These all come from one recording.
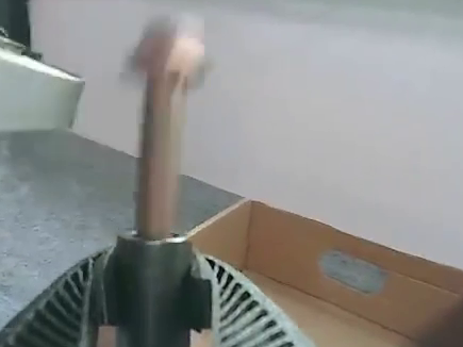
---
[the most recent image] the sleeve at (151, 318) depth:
112 mm
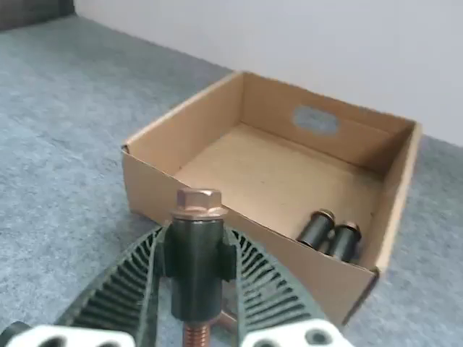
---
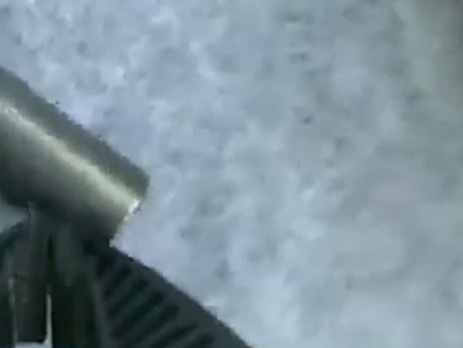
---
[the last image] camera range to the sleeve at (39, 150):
122 mm
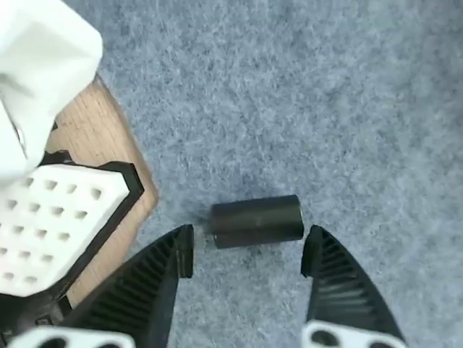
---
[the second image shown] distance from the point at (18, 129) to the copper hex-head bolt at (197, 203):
317 mm
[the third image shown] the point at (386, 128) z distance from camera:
145 mm
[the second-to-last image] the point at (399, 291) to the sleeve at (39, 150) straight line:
71 mm
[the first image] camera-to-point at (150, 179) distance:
114 mm
